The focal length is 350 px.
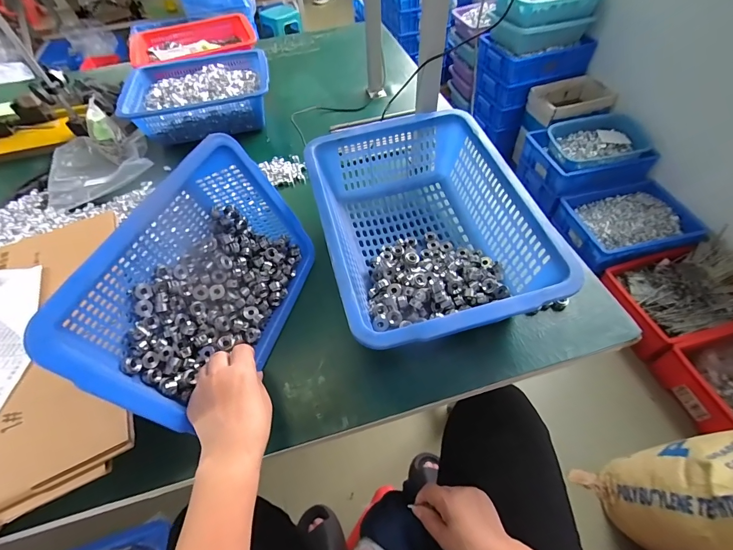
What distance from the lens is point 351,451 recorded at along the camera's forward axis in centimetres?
104.6

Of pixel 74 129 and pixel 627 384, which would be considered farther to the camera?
pixel 627 384

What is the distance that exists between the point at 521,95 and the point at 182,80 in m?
1.591

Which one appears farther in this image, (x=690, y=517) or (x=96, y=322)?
(x=690, y=517)

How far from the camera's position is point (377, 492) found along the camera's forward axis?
39.01 inches

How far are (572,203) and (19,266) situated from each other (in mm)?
1699

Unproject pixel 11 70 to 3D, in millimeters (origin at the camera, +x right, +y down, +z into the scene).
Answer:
(-1242, -713, 1223)

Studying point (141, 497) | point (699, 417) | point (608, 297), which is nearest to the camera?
point (141, 497)

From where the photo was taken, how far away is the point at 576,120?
186.0 cm

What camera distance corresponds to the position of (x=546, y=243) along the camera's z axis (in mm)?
422

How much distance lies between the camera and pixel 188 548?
29.6cm

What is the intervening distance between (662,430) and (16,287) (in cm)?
153.6

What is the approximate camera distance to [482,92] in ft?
6.158

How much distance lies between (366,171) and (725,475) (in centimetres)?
88.9

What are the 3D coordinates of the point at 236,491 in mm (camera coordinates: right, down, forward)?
(-120, 200, 323)

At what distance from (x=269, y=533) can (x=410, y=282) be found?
15.64 inches

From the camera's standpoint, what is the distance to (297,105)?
3.078 feet

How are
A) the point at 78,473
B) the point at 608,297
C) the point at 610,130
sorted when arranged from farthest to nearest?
the point at 610,130
the point at 608,297
the point at 78,473

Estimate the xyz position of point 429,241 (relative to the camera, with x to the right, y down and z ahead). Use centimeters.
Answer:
(10.2, -5.3, 56.2)

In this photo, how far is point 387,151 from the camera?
580 mm

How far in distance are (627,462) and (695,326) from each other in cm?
48.1

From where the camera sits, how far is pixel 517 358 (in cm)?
44.9

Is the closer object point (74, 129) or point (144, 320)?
point (144, 320)
